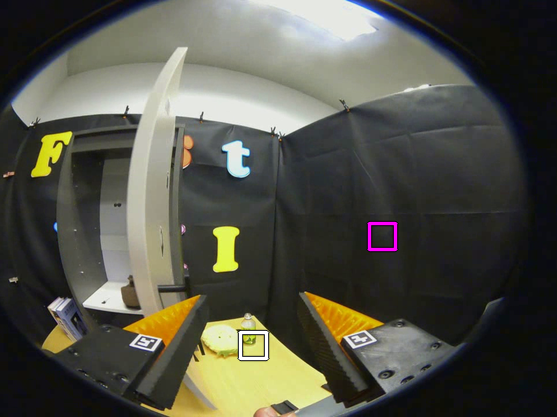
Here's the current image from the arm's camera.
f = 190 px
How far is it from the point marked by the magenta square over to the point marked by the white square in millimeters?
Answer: 731
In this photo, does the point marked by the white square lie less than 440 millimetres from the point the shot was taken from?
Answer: no
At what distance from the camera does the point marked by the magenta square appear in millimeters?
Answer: 678
